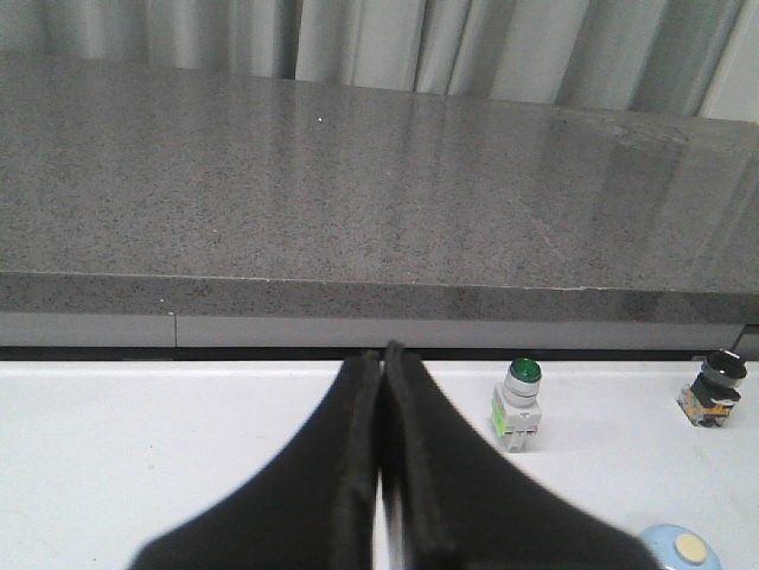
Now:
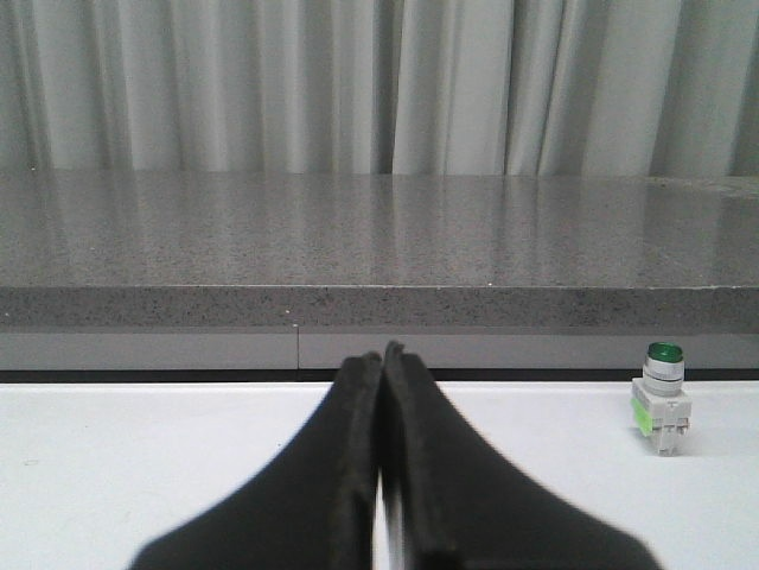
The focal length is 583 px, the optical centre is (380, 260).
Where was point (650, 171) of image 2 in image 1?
[556, 97]
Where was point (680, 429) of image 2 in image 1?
[529, 433]
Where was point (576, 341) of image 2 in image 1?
[453, 330]
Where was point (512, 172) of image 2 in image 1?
[422, 89]
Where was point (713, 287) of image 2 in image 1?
[581, 289]
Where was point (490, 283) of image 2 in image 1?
[376, 275]
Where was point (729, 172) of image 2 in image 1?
[630, 104]
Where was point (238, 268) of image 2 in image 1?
[107, 244]
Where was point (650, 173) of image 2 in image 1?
[556, 101]
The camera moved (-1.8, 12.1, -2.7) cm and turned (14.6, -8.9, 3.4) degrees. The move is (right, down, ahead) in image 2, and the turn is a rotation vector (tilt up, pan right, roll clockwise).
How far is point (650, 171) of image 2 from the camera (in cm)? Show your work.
Match in image 1: (556, 97)
Lens distortion: small
Without the rotation = (556, 97) rotated by (-14.6, 8.9, -3.4) degrees = (645, 232)
Disparity in y = 232 - 171 = 61 px
Pixels from centre = 232 - 260 = -28 px
Depth = (focal length × move down - pixels from centre × move ahead) / disparity = (583 × 12.1 - (-28) × (-2.7)) / 61 = (7054.3 - 75.6) / 61 = 6978.7 / 61 = 114.4 cm
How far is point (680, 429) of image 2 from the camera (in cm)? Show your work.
Match in image 1: (529, 433)
Lens distortion: small
Without the rotation = (529, 433) rotated by (-14.6, 8.9, -3.4) degrees = (673, 615)
Disparity in y = 615 - 429 = 186 px
Pixels from centre = 615 - 260 = 355 px
Depth = (focal length × move down - pixels from centre × move ahead) / disparity = (583 × 12.1 - 355 × (-2.7)) / 186 = (7054.3 - (-958.5)) / 186 = 8012.8 / 186 = 43.1 cm
